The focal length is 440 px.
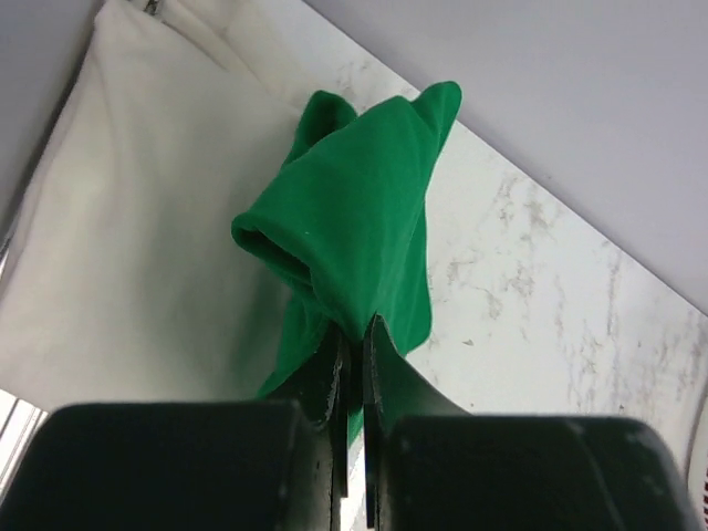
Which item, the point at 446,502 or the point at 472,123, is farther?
the point at 472,123

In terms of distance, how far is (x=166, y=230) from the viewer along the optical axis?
0.241 metres

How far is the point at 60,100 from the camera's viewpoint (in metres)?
0.216

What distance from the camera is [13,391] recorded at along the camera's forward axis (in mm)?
225

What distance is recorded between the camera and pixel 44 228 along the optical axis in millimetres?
217

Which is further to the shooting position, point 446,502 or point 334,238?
point 334,238

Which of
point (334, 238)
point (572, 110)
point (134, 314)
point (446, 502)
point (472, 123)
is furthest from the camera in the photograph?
point (472, 123)

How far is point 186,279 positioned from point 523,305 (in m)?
0.323

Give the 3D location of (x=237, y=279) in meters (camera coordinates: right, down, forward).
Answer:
(-0.076, 0.007, 0.268)

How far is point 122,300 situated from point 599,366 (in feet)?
1.677

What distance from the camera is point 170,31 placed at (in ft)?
0.749

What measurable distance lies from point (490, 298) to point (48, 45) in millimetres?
366

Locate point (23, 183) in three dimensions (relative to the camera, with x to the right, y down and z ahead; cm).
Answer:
(-16.8, -4.2, 21.4)

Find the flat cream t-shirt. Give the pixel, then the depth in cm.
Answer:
[133, 254], 23.6 cm

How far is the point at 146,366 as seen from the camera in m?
0.252

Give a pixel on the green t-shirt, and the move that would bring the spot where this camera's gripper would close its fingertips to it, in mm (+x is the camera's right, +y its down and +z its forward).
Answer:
[356,216], offset (1, -35, -8)

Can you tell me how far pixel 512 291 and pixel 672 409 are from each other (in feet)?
1.344

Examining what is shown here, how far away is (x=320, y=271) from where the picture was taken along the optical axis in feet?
0.419

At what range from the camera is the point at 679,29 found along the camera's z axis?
0.214 meters
